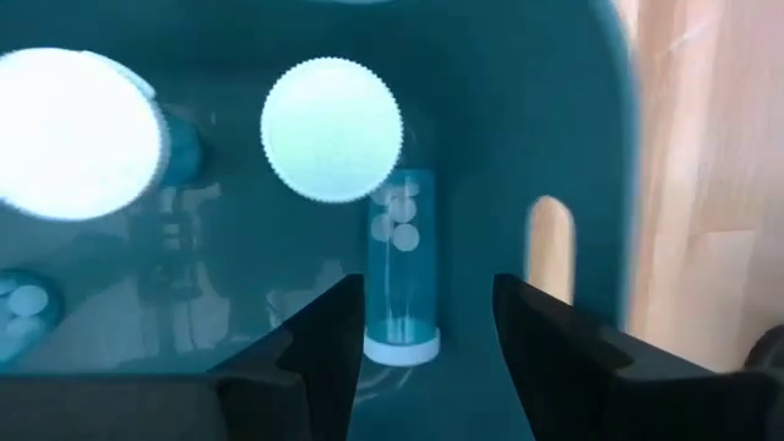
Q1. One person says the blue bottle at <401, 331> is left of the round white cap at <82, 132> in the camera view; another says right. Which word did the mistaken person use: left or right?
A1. Left.

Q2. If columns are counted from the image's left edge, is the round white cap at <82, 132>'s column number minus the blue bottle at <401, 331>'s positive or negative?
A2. Negative.

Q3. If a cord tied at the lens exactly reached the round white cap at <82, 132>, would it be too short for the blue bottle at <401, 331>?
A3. Yes.

